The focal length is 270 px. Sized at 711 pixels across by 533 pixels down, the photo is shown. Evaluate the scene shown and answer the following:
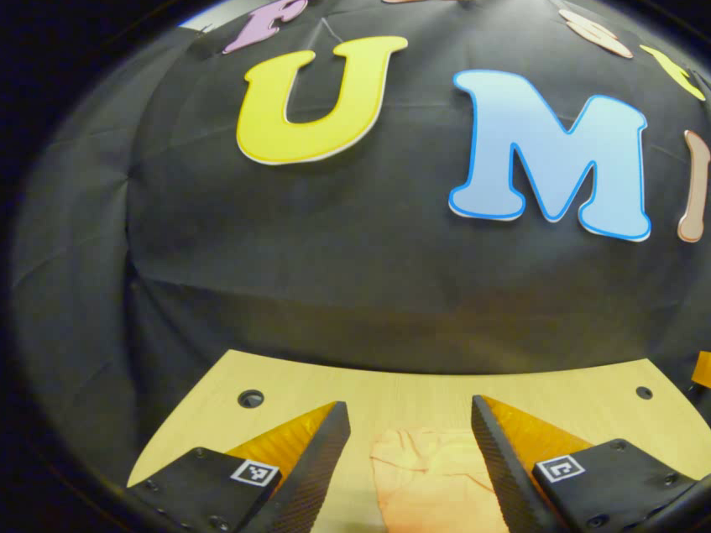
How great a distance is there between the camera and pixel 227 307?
0.391m

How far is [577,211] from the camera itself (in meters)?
0.216

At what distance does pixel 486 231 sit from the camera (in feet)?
0.835

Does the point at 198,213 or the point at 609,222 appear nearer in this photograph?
the point at 609,222

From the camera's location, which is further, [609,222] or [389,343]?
[389,343]

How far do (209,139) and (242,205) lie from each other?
0.126 meters

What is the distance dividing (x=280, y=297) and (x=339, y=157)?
0.718 ft

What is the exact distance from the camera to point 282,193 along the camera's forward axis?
11.10 inches

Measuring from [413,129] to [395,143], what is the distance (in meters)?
0.025

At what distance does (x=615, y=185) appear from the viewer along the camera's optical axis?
0.611ft

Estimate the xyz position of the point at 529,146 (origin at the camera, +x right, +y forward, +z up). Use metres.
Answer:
(0.171, 0.207, 0.149)

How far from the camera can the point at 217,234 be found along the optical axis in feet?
1.056

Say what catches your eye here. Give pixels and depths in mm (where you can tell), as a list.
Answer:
- pale orange cloth shirt [436, 485]
- small square black-and-white marker tag [254, 472]
- light wooden table [409, 389]: 408 mm

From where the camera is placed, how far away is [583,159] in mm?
192

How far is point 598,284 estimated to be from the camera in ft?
0.779

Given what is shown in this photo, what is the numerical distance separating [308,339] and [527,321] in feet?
1.068

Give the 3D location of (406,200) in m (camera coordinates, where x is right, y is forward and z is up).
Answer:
(0.051, 0.263, 0.078)

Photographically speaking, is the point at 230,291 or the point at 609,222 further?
the point at 230,291
